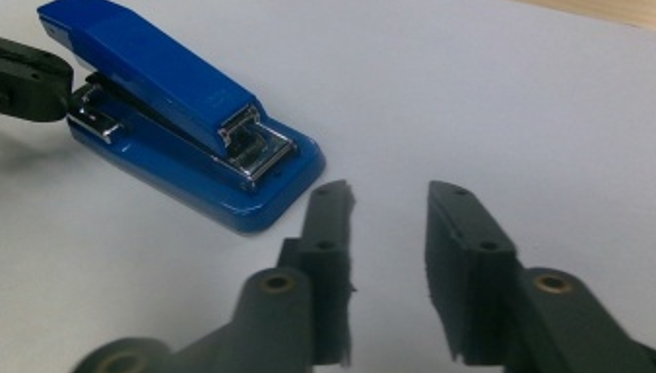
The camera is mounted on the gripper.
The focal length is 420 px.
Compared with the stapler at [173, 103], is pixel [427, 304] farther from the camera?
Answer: nope
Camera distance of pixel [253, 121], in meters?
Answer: That's 0.163 meters.
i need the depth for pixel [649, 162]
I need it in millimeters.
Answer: I'd say 160 millimeters.
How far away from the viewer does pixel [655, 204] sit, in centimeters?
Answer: Roughly 14.8 centimeters from the viewpoint.
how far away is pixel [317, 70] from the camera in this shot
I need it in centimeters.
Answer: It's about 23.1 centimeters away.
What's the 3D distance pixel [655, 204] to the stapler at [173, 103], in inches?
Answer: Looks like 7.1 inches.
